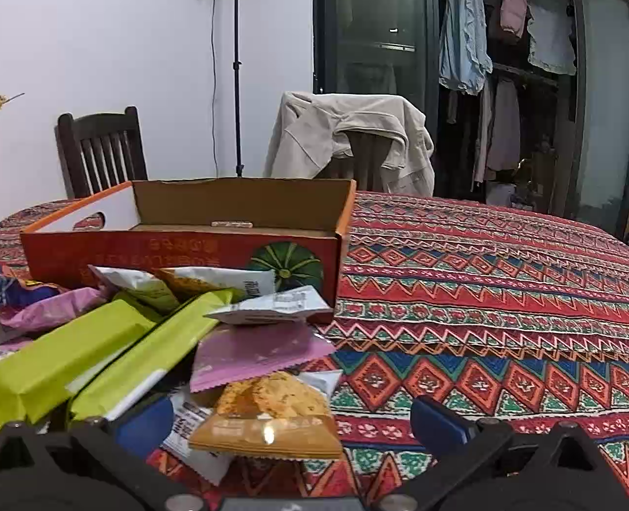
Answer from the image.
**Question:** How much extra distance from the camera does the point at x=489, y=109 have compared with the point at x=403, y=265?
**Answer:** 95.0 inches

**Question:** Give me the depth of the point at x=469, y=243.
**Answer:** 18.5 inches

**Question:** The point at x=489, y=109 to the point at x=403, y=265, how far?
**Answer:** 123.0 inches

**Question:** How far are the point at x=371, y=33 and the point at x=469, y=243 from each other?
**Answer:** 74.4 inches

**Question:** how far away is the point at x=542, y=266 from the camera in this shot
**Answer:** 16.5 inches

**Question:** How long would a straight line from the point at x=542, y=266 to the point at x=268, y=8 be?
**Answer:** 74.4 inches

